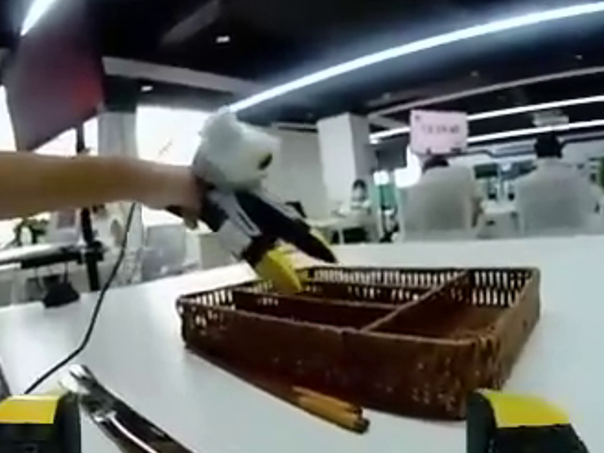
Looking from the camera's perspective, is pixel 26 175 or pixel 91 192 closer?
pixel 26 175

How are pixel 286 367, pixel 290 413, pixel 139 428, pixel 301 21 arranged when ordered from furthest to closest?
1. pixel 301 21
2. pixel 286 367
3. pixel 290 413
4. pixel 139 428

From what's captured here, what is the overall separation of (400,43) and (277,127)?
245.4 cm

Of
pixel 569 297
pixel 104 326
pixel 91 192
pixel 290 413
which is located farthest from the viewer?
pixel 104 326

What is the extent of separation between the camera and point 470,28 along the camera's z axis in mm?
2870

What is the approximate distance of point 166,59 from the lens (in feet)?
11.494

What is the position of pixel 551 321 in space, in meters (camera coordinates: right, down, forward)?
(0.277, 0.102, 0.357)

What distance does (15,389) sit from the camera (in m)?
0.268

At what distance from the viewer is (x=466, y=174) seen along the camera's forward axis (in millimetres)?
2179

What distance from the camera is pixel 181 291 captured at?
765 millimetres

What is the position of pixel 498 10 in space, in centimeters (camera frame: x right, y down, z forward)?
(169.1, -180.0, 261.3)

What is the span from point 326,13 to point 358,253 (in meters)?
2.539

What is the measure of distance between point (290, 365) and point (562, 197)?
2.187m

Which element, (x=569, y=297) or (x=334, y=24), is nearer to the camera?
(x=569, y=297)

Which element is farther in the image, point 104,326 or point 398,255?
point 398,255

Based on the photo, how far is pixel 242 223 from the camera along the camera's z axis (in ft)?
1.236

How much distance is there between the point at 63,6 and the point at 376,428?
110.7 cm

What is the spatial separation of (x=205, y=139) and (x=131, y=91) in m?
4.312

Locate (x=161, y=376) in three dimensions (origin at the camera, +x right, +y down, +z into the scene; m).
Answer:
(-0.129, 0.141, 0.327)

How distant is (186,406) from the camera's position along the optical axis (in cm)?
26.8

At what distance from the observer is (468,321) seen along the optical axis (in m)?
0.385

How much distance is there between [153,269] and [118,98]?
2226 mm

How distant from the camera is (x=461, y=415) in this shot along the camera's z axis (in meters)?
0.212
